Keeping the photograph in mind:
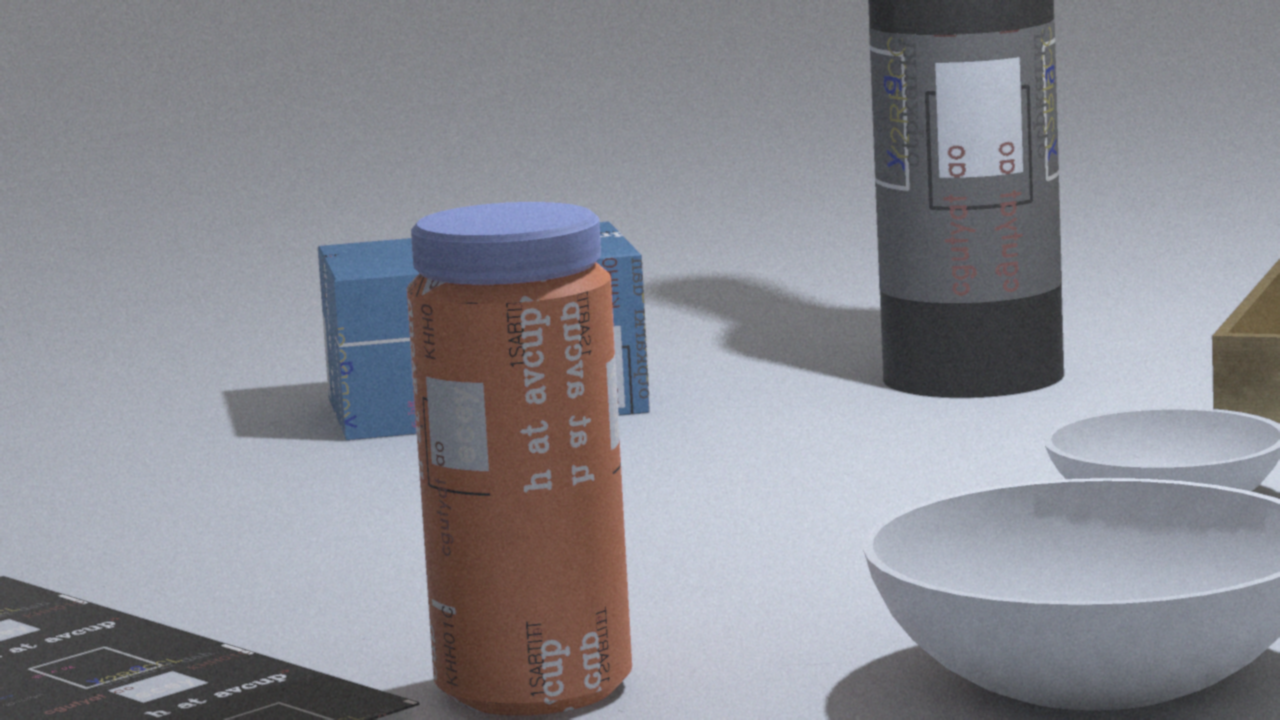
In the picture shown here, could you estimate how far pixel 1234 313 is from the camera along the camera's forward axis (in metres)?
1.412

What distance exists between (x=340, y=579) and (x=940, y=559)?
233 millimetres

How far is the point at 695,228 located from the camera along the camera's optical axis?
188.8cm

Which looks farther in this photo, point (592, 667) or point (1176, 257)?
point (1176, 257)

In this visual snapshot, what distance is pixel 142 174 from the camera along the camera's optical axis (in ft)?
7.058

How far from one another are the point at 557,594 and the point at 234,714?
0.104 metres

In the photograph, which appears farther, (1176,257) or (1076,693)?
(1176,257)

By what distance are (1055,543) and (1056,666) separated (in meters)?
0.120

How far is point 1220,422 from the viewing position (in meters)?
1.338

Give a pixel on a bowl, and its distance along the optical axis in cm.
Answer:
[1167,444], 134.3 cm

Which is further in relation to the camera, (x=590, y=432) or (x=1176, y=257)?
(x=1176, y=257)

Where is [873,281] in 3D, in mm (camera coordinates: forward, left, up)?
(1731, -111, 37)

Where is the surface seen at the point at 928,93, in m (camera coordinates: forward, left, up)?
(1.465, -0.116, 0.108)

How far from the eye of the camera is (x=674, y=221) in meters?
1.911

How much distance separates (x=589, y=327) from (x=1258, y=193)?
2.882 ft

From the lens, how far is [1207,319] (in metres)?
1.610

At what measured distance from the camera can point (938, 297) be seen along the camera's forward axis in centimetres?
148.3

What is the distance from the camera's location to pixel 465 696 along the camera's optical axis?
111.5cm
